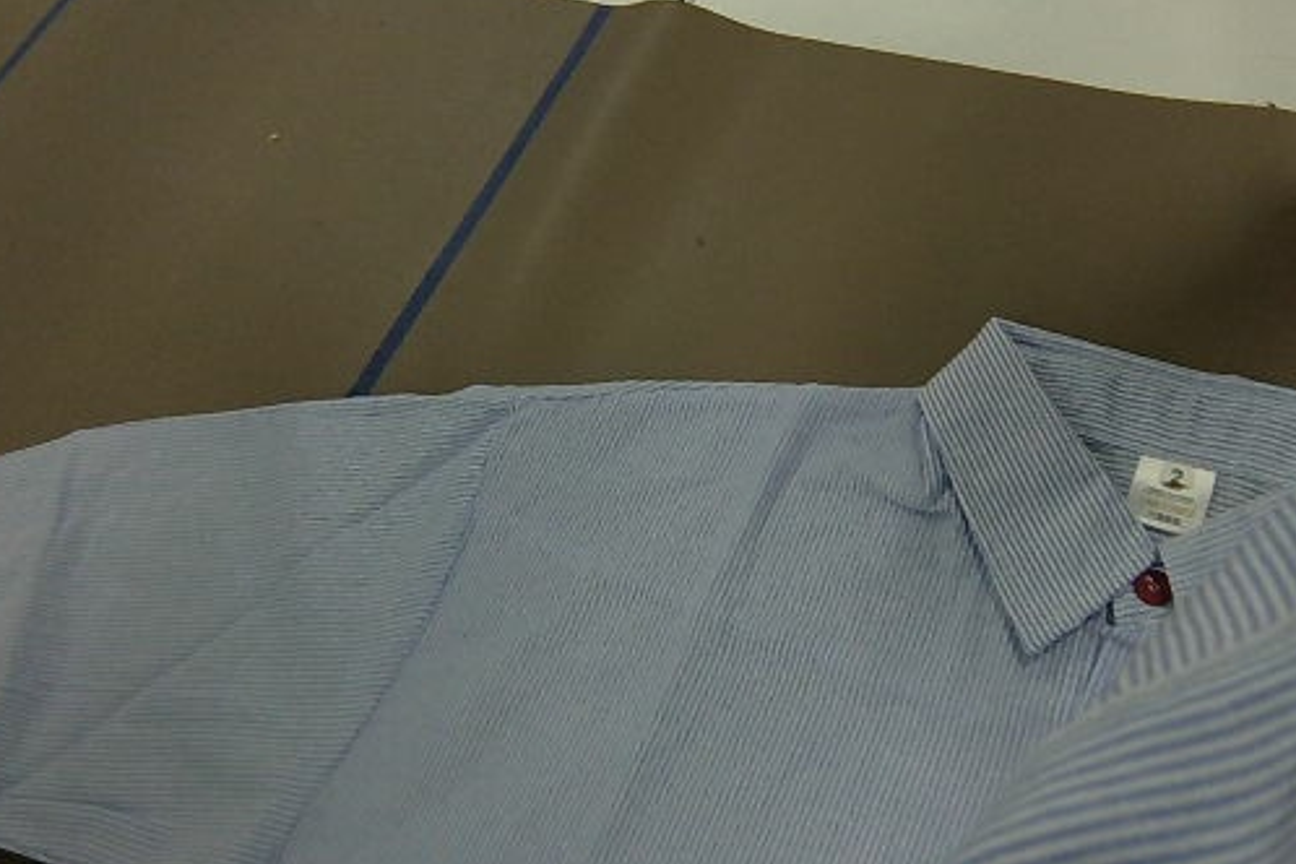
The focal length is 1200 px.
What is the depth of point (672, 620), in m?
0.442
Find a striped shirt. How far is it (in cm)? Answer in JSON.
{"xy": [615, 693], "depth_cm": 43.6}
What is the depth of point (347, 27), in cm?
67.1
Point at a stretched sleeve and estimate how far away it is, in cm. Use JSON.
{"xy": [199, 594], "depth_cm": 51.0}
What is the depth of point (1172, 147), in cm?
47.7
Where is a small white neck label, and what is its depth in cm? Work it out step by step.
Position in the image: (1169, 493)
Edge pixels: (1130, 487), (1206, 506)
Apparent span = sqrt((1206 - 1130)^2 + (506 - 487)^2) = 78 px
Physical span: about 2.5 cm
Distance = focal length * physical span / apparent span = 1200 * 2.5 / 78 = 38.5 cm
